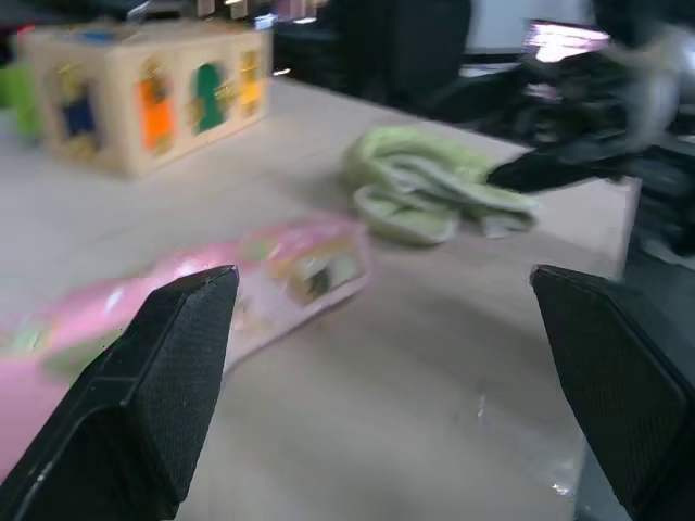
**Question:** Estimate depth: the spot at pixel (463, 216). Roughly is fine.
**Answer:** 45 centimetres

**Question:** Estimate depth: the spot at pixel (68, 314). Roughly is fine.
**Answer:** 20 centimetres

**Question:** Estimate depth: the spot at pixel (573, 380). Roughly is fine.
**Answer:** 8 centimetres

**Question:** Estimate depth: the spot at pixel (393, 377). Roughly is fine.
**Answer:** 26 centimetres

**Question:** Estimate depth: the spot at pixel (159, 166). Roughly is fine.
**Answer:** 47 centimetres

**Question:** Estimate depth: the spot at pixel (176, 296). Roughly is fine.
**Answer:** 8 centimetres

